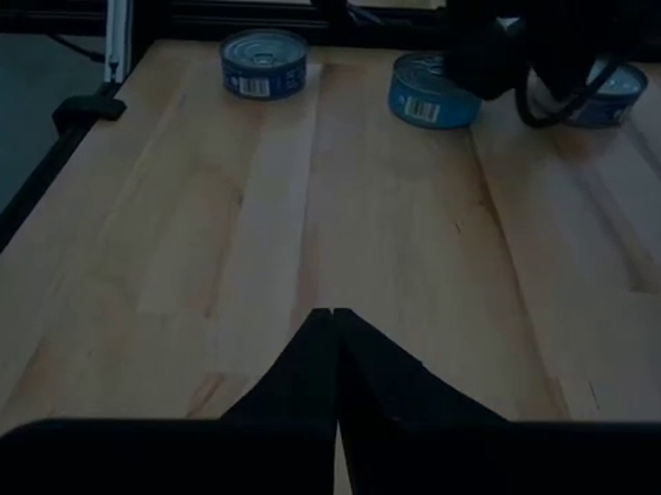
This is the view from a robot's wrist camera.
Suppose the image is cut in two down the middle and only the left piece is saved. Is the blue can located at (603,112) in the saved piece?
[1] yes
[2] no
[2] no
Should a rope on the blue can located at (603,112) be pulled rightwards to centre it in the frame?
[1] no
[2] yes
[1] no
